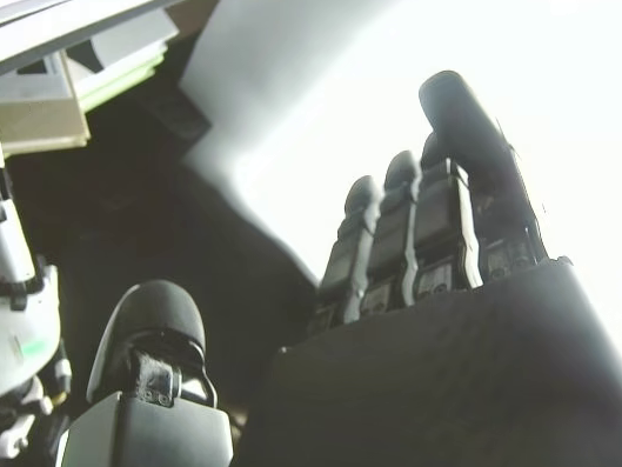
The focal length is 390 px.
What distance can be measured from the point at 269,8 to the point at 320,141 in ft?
0.528

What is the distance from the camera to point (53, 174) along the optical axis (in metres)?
0.596

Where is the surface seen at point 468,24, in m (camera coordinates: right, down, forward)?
(0.146, -0.194, 0.361)

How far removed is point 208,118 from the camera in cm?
63.0

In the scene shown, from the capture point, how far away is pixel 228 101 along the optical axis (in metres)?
0.585

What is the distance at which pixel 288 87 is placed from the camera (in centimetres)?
51.3

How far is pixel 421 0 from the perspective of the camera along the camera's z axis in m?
0.370

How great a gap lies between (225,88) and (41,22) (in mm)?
367

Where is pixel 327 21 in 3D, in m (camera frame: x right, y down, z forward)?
(0.019, -0.224, 0.431)

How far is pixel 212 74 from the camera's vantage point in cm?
56.7

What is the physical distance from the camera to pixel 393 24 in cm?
39.7

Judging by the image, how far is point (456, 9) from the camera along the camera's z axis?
0.359 m

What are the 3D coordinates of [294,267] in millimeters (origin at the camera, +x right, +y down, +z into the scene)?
(-33, 69, 786)

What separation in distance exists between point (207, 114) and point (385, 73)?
1.003 feet

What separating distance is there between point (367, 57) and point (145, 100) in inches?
12.83

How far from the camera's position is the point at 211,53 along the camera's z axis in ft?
1.788
